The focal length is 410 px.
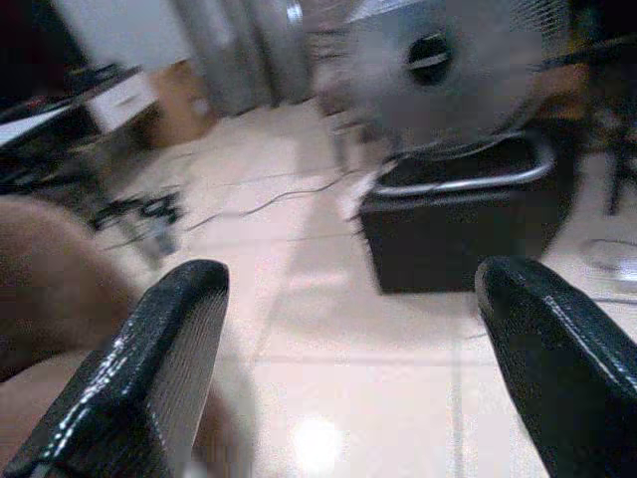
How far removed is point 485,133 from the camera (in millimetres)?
910

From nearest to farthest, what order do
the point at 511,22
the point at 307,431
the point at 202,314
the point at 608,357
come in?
1. the point at 608,357
2. the point at 202,314
3. the point at 511,22
4. the point at 307,431

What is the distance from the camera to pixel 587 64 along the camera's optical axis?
1014mm

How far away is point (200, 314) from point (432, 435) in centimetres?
92.5

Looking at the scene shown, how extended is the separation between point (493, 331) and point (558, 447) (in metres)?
0.028

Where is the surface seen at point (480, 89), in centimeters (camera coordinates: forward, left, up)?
(85.6, -33.7, 31.9)

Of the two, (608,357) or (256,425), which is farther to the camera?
(256,425)

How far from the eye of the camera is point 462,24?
0.819m

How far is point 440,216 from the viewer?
3.197 feet

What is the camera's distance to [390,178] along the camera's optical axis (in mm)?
1057

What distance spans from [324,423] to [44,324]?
642mm

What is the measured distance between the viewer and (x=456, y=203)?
3.085 feet

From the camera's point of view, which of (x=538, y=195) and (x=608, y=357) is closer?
(x=608, y=357)

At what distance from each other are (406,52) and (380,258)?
1.704 ft

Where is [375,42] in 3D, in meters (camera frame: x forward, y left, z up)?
(0.893, -0.121, 0.435)

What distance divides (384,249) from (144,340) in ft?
3.442

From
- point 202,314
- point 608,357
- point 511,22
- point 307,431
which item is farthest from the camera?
point 307,431

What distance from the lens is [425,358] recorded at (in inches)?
39.79

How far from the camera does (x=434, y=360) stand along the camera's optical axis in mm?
999

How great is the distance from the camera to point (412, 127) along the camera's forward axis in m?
0.954

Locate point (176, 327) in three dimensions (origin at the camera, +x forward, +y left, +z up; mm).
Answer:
(69, 24, -15)

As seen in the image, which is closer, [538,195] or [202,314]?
[202,314]

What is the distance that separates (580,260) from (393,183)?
1.830 ft
